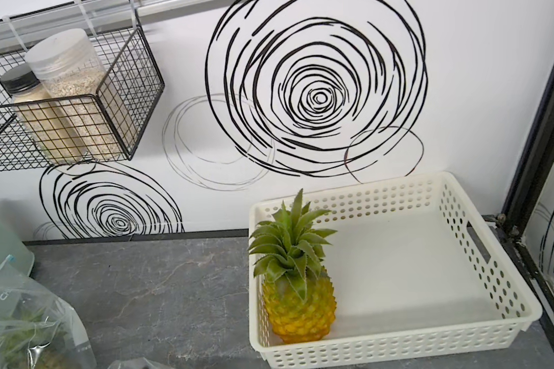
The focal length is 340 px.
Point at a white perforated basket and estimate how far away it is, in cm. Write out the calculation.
Location: (433, 292)
Edge pixels: (380, 181), (399, 359)
Span in pixels = √((399 − 380)² + (359 − 181)²) = 179 px
True span ≈ 26.6 cm
Depth = focal length × true span / span in pixels = 340 × 26.6 / 179 = 50.5 cm
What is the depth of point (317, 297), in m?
0.43
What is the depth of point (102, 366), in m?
0.55
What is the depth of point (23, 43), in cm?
48.3
